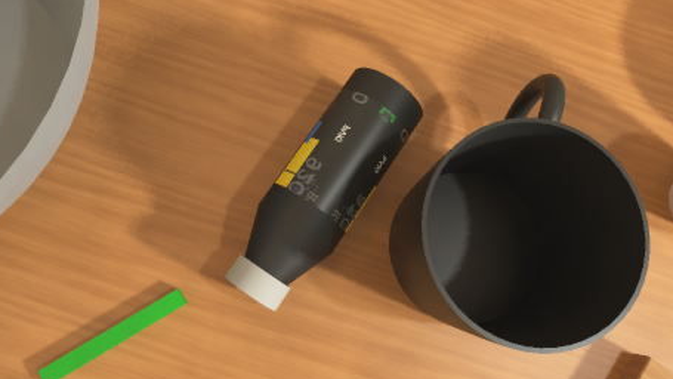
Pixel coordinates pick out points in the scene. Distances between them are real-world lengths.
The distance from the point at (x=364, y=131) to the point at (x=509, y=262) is 0.11 metres.
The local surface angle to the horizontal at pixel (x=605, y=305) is 89 degrees.
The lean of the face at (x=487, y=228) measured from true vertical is 90 degrees.
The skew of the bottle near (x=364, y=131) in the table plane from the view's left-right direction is 56 degrees.
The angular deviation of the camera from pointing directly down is 11 degrees.
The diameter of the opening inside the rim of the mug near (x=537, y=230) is 0.09 metres.
